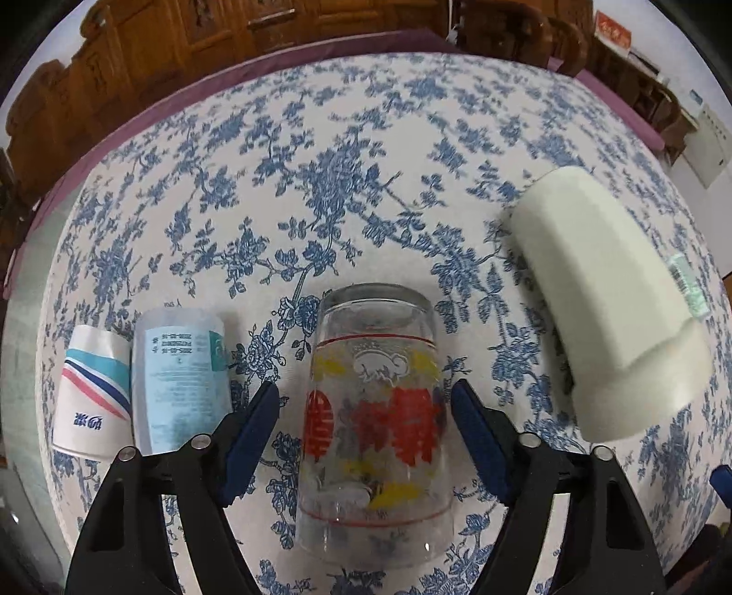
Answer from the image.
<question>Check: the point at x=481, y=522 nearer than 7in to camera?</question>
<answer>yep</answer>
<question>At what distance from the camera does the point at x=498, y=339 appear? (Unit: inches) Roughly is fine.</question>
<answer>Approximately 6in.</answer>
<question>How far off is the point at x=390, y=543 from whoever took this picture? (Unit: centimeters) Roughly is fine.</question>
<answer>Maybe 7cm.</answer>
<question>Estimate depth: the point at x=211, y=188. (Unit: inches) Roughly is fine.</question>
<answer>Approximately 8in.</answer>
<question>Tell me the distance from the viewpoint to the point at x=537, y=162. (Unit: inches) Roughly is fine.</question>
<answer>Depth: 8in.</answer>
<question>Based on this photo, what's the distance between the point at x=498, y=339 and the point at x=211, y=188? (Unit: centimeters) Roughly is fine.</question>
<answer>25cm or so.</answer>
